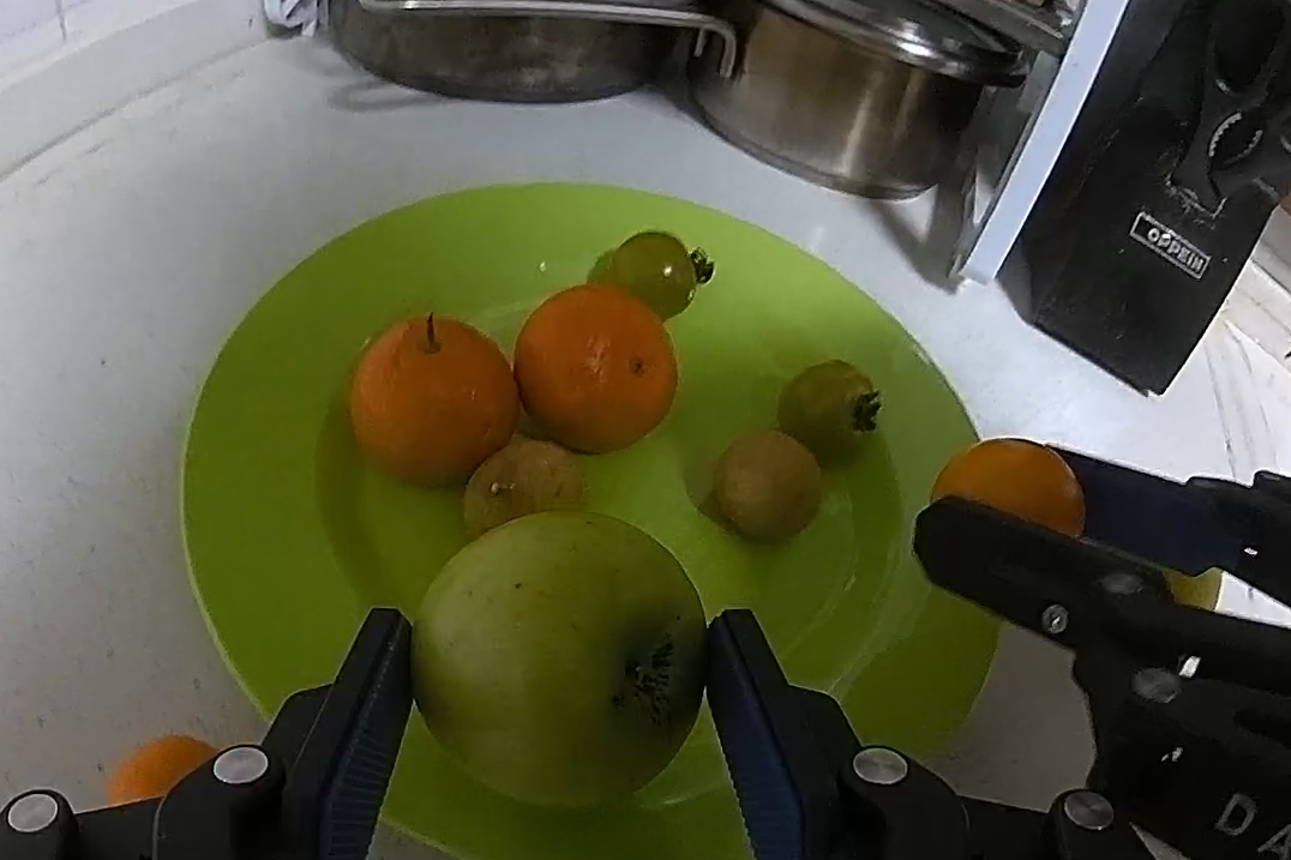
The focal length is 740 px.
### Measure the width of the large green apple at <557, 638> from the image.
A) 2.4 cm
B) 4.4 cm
B

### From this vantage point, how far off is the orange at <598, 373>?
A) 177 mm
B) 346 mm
A

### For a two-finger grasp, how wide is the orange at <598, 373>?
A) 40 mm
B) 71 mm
A

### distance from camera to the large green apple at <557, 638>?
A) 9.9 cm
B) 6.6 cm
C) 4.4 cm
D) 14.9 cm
A

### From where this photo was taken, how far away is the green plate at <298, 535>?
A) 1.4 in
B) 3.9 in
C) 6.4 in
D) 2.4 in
C

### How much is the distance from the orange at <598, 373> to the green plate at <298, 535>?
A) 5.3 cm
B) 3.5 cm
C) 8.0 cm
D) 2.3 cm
C

